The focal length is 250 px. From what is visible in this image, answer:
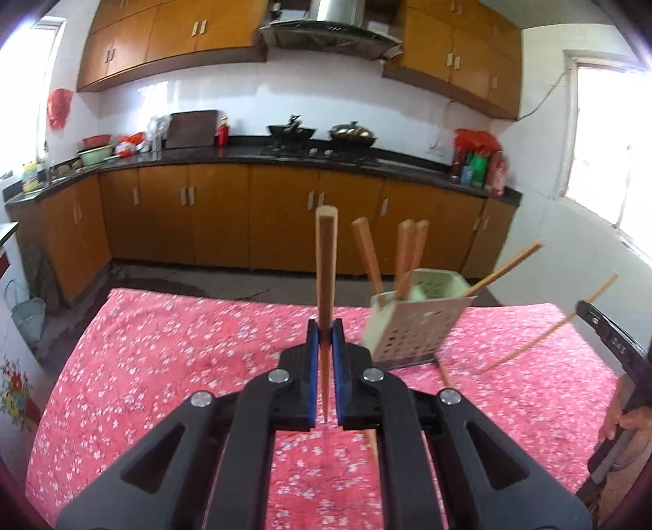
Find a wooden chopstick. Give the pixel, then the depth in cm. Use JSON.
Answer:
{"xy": [326, 261], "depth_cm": 9.2}

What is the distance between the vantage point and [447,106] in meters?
1.620

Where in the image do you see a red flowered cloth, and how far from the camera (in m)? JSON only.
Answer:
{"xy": [183, 359], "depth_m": 0.303}

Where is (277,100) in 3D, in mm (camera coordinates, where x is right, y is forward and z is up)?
(-350, 1536, 1224)

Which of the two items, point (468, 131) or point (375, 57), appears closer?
point (375, 57)

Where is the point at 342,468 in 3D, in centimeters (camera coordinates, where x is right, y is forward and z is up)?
(2.0, 21.3, -22.6)

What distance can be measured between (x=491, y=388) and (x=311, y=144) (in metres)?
1.662

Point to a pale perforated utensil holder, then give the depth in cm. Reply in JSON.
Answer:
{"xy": [412, 322], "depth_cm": 29.7}

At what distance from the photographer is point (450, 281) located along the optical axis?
34.2 cm

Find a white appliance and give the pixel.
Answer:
(12,326)

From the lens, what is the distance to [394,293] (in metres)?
0.273

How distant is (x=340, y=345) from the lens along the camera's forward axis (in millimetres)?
98

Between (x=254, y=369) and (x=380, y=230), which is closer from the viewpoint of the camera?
(x=254, y=369)

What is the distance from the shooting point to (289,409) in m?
0.067

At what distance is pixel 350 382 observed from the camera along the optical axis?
77 millimetres

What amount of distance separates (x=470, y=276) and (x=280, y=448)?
6.611ft

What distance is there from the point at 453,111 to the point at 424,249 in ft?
4.206

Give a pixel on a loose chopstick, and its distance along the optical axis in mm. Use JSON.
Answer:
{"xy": [444, 373], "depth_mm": 344}

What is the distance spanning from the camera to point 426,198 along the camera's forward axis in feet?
4.734

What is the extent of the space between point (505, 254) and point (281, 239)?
1.756m

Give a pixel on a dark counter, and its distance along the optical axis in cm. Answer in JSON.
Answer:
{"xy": [285, 155], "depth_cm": 134.4}

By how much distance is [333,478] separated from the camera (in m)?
0.201

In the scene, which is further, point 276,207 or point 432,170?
point 432,170
